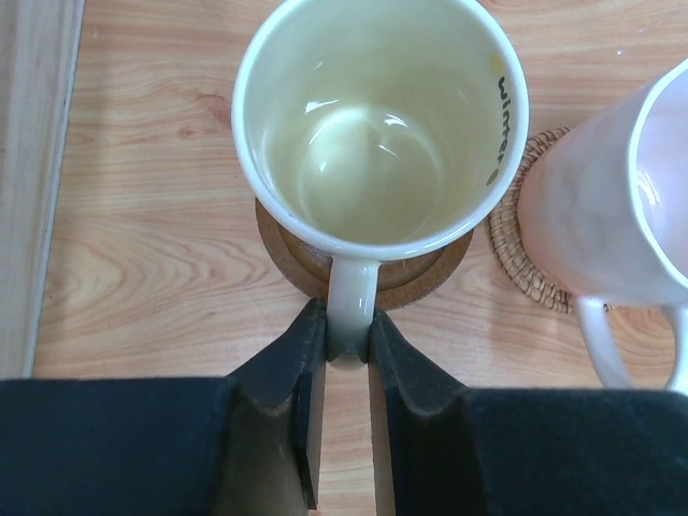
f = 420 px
Q: What's the z-distance of the point at (74, 158) from the camera?
A: Maybe 21.1 centimetres.
Q: How far away from the viewer does the point at (292, 109) sit?
A: It's roughly 14.1 centimetres from the lens.
Q: Tell which is farther away: the point at (199, 314) or the point at (201, 479).
A: The point at (199, 314) is farther.
Q: Give me the depth of the point at (656, 325).
A: Depth: 22.2 centimetres.
Q: From the point at (292, 109), how far is the point at (74, 158)?
A: Approximately 13.9 centimetres.
Q: Estimate how far from the lens the point at (522, 44) is.
A: 23.0 centimetres, roughly.
Q: Could you estimate how far the point at (368, 334) is from the camera?
A: Its depth is about 13.2 centimetres.
